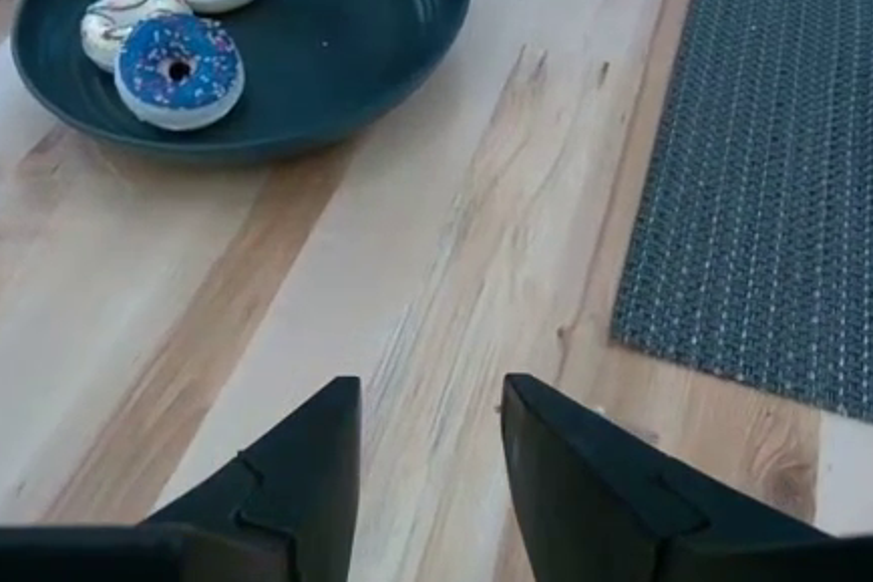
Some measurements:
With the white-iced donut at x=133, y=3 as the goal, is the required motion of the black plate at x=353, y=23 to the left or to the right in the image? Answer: Left
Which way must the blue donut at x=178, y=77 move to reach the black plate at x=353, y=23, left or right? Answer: Right
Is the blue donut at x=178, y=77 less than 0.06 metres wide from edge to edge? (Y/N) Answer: Y
